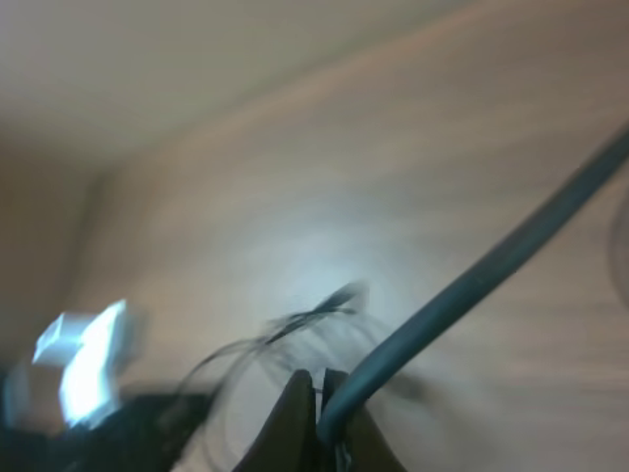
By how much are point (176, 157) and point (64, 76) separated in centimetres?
21.9

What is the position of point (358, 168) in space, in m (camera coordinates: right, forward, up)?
(0.050, 0.482, 0.077)

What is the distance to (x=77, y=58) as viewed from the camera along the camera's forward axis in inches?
25.93

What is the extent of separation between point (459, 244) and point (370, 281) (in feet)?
0.315

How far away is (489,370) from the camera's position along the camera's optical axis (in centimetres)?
33.2

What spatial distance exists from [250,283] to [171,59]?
366 mm

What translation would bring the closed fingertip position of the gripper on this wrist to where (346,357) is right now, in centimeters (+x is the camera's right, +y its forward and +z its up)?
(3.0, 32.2, -8.4)

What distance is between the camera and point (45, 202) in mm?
860

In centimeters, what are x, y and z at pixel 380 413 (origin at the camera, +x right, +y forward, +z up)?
(6.0, 37.9, -15.9)

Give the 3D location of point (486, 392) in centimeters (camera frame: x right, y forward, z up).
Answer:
(13.5, 32.8, -12.2)

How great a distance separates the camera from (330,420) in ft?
0.233

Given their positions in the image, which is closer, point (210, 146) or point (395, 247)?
point (395, 247)

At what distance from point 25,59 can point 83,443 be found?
0.663m

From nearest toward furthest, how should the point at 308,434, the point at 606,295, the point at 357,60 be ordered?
the point at 308,434
the point at 606,295
the point at 357,60

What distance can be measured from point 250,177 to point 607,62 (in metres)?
0.426

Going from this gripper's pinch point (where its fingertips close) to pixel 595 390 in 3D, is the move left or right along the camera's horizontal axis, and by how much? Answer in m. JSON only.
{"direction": "right", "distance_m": 0.191}

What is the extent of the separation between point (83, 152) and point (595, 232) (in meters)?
0.942

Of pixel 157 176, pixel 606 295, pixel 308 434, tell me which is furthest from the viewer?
pixel 157 176

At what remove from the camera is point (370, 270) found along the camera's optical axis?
43.1 cm

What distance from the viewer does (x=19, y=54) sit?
2.200ft

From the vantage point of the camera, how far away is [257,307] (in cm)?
51.7

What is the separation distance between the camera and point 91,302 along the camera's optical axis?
2.624ft

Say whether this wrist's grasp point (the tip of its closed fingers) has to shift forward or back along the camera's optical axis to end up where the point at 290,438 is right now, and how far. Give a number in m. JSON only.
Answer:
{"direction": "back", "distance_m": 0.032}

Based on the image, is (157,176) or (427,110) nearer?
(427,110)

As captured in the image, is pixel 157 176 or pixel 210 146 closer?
pixel 210 146

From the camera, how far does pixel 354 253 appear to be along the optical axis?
44.9cm

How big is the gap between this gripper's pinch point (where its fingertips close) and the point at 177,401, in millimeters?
253
